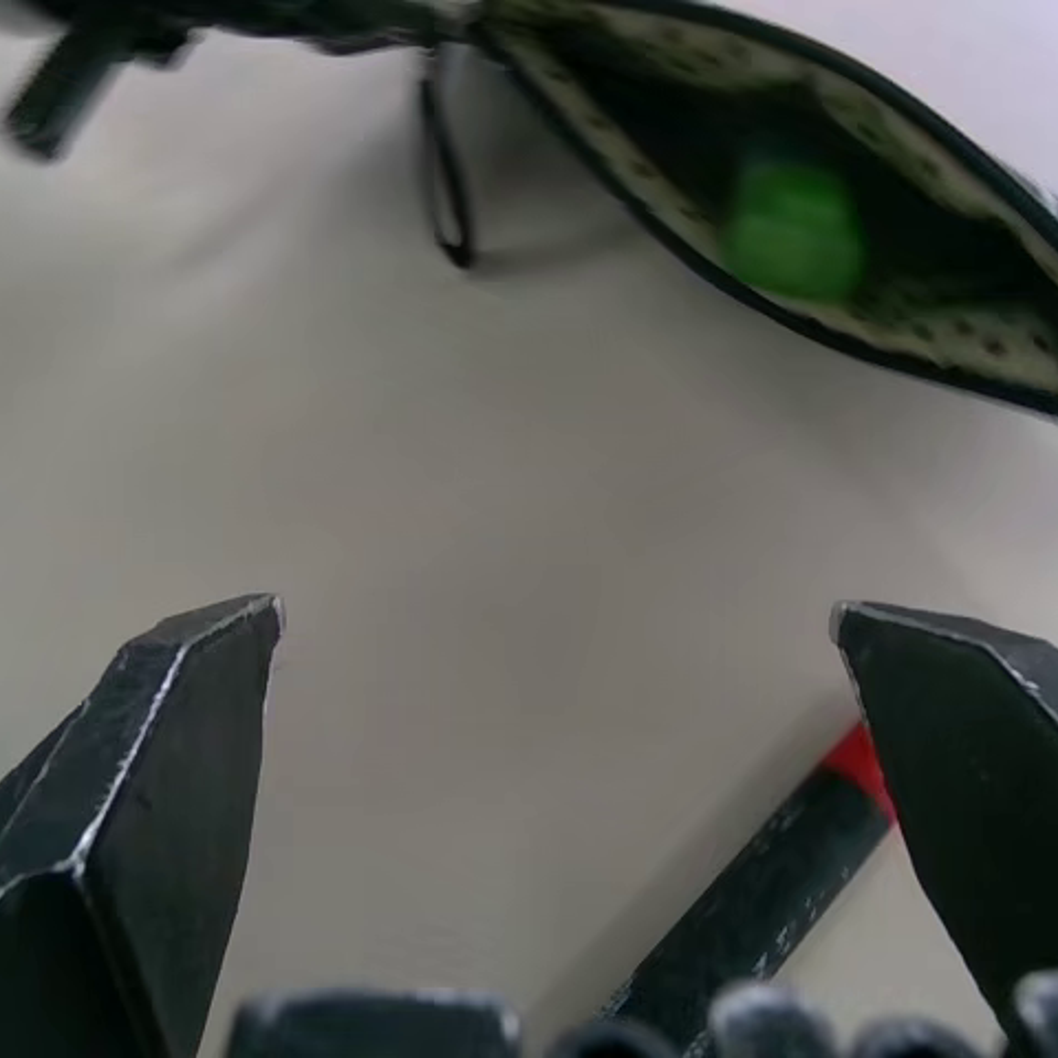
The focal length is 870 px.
Query: Grasp planning: width of the lime-green highlighter (metres)?
Result: 0.031 m
